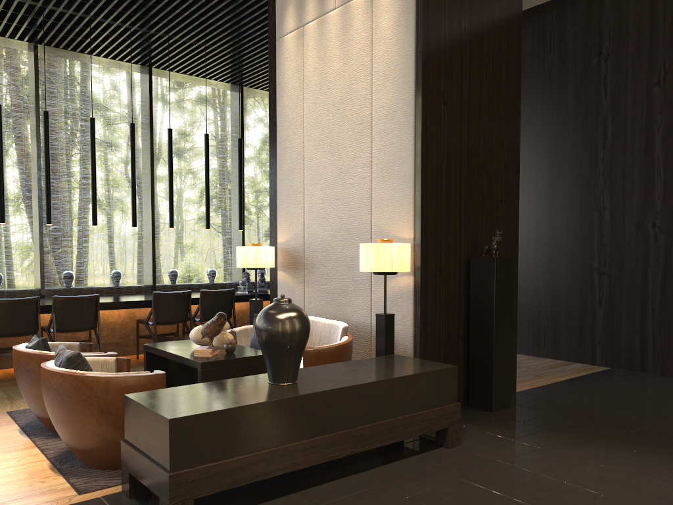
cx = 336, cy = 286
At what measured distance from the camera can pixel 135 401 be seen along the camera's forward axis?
2846 mm

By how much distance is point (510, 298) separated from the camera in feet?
15.2

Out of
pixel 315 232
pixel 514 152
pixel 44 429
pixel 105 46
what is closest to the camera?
pixel 44 429

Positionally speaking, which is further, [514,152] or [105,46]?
[105,46]

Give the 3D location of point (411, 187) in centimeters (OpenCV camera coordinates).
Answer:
(57, -77, 446)

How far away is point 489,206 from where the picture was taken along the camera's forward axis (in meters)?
4.87

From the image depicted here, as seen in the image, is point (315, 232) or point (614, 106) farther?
point (614, 106)

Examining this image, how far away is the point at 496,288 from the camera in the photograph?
4.50 metres

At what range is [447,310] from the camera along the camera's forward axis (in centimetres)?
460

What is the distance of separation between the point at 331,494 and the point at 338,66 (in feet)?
12.0

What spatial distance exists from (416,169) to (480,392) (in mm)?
1830

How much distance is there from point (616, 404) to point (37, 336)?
458cm

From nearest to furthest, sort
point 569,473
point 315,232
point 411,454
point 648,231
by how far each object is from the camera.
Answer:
1. point 569,473
2. point 411,454
3. point 315,232
4. point 648,231

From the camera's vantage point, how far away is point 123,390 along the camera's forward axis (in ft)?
10.6

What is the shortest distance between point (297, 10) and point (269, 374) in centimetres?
388

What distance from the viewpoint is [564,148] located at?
668 centimetres

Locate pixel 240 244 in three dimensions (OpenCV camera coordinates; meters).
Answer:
(-1.57, -0.69, 9.49)

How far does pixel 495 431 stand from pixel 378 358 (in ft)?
3.16

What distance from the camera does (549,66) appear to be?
6795 millimetres

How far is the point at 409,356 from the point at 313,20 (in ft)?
10.5

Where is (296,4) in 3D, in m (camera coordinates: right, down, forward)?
(-0.38, -2.68, 5.54)

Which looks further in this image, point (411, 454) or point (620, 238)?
point (620, 238)

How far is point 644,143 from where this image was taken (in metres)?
5.99
